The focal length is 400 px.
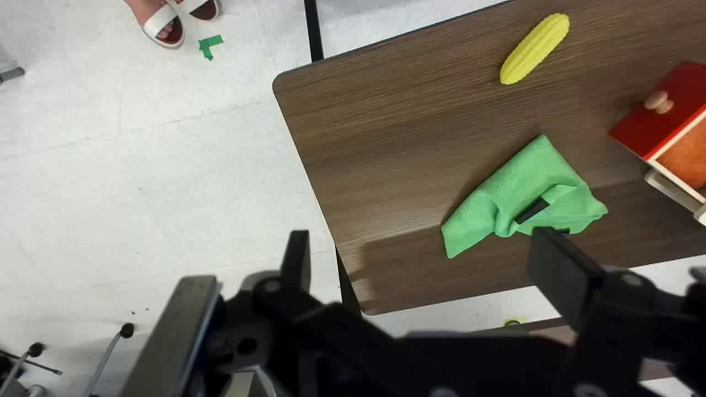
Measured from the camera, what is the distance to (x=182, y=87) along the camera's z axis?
4.411 ft

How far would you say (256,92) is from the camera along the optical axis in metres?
1.35

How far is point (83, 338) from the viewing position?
2071mm

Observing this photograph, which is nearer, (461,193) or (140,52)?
(461,193)

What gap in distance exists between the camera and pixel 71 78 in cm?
134.6

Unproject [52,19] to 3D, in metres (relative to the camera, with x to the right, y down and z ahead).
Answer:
(-0.933, -0.559, 1.248)

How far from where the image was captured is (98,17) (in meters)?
1.24

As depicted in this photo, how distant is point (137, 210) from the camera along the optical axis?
1.62 m

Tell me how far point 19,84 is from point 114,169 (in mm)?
390

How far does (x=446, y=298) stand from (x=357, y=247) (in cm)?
20.2

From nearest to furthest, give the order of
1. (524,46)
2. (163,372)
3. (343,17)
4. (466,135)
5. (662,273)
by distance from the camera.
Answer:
(163,372) → (524,46) → (466,135) → (343,17) → (662,273)

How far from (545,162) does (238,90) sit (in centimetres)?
105.5

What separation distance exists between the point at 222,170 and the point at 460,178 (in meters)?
1.10

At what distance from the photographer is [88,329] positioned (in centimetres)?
203.6

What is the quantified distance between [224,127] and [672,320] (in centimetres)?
144.2

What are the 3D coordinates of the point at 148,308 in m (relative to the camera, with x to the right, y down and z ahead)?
(-0.985, 0.515, 1.925)

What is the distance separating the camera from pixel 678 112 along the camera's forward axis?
48.3 cm

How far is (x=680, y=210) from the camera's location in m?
0.63

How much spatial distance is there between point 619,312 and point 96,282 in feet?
7.15

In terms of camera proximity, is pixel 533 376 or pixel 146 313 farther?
pixel 146 313

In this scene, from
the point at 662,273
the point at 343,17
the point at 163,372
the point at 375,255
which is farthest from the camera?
the point at 662,273

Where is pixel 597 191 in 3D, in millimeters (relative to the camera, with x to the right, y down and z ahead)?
(371, -13, 620)

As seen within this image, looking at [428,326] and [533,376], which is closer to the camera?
[533,376]
